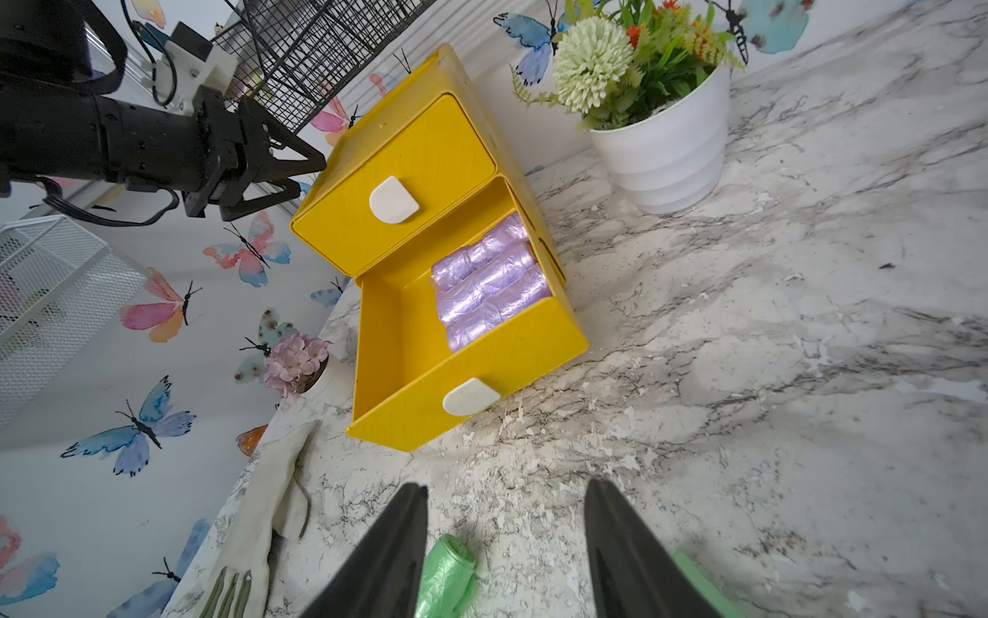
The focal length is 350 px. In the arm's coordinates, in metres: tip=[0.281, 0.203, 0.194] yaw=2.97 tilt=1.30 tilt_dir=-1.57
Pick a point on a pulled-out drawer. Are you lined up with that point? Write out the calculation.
Pulled-out drawer: pixel (396, 331)
Where the gripper would land if lowered vertically: (666, 602)
Offset right in the image: about -0.186 m
Offset up in the image: about 0.213 m
Image right, in the arm's axes = (cos(yaw), sin(yaw)) = (cos(2.97), sin(2.97)) = (-0.985, 0.171)
Image up, in the arm's axes = (-sin(yaw), cos(yaw)) = (-0.171, -0.985)
Move = offset right * image right + offset up * image up = -0.186 * (-0.985, 0.171) + 0.213 * (-0.171, -0.985) = (0.147, -0.242) m
Target = tip + move = (0.281, 0.203) + (0.147, -0.242) = (0.428, -0.039) m
Distance to move = sqrt(0.147^2 + (-0.242)^2) = 0.283 m
Lined up (within 0.02 m)? 0.283 >= 0.02, so no
